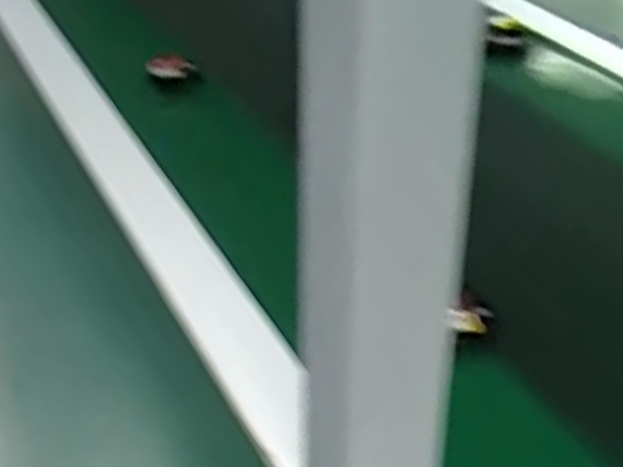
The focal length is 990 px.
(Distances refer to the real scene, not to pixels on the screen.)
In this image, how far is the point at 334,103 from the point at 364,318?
2.82 inches

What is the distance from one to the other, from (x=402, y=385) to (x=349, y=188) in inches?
3.20

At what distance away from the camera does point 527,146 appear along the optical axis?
60.1 cm

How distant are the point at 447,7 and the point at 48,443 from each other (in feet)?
1.815

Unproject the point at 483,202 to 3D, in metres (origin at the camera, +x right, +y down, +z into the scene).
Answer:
(0.105, -0.019, 0.604)

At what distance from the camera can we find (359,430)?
0.351m

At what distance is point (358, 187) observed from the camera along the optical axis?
295mm

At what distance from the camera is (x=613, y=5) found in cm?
104.3

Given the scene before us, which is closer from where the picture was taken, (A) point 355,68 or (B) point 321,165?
(A) point 355,68

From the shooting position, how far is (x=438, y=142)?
0.969 ft

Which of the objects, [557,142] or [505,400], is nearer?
[505,400]

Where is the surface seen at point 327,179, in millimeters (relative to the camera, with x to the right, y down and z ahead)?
(5, -17, 316)

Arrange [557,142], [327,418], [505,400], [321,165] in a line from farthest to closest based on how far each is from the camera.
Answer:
[557,142]
[505,400]
[327,418]
[321,165]

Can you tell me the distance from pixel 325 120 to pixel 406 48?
0.043 metres

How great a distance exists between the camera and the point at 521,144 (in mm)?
600

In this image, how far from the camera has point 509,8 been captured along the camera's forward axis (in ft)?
3.021

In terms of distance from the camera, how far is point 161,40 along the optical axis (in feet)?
3.366

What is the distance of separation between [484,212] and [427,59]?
0.337 meters

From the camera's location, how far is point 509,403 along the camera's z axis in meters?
0.478

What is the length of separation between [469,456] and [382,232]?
0.686ft

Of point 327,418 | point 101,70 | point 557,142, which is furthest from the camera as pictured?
point 101,70

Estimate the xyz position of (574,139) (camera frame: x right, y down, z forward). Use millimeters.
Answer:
(165, -59, 622)

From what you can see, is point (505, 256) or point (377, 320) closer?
point (377, 320)
